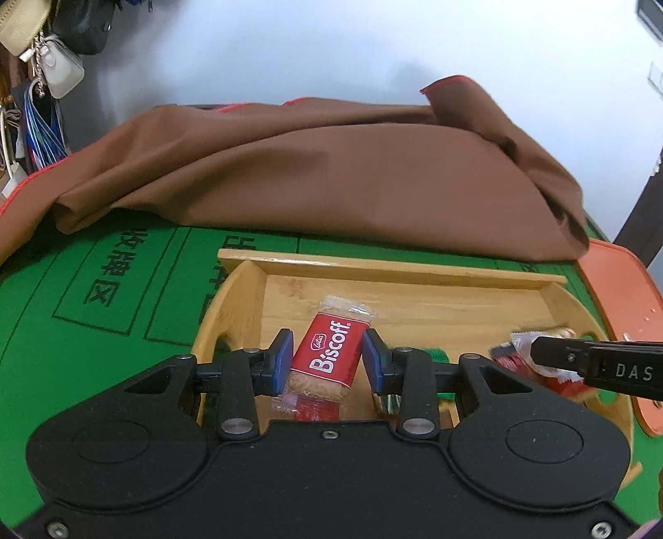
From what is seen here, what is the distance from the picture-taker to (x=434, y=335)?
0.238 m

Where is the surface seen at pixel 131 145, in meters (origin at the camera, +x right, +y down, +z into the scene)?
(-0.231, -0.134, 0.288)

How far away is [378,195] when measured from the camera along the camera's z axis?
309 mm

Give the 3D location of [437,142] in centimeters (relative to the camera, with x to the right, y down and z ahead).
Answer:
(14.2, -15.8, 37.3)

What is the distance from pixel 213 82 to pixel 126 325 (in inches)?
27.81

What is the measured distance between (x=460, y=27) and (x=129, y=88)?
2.992 feet

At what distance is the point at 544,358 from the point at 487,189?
0.254 meters

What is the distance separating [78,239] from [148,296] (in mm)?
147

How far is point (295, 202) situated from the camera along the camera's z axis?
0.962 ft

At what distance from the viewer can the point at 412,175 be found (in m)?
0.331

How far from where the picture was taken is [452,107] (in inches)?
19.63

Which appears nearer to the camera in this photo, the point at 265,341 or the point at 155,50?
the point at 265,341

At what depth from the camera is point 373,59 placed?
2.103 feet

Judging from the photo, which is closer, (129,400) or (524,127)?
(129,400)

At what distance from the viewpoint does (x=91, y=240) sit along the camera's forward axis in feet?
0.896

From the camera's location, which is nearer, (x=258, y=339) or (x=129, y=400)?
(x=129, y=400)

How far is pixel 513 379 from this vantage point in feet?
0.252

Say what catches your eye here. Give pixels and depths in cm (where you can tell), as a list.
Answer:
- wooden tray (385,265): 26.7 cm
- green table (62,315)
- red Biscoff pack (330,358): 14.2 cm
- brown cloth (332,174): 29.7 cm
